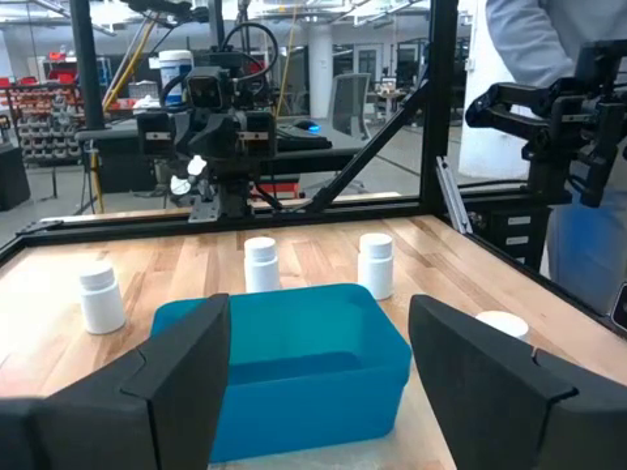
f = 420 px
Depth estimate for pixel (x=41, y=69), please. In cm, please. The z-distance from the camera to pixel (x=41, y=69) is 451.3cm.
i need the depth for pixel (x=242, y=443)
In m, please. Relative to the camera, pixel (x=242, y=443) sits at a depth of 0.327m.
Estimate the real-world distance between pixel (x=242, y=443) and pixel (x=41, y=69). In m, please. Pixel (x=41, y=69) lies at a distance from pixel (x=242, y=443) of about 5.534m.
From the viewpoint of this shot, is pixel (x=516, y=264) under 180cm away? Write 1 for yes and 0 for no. 1
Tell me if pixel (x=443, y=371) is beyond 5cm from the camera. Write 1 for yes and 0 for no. 1
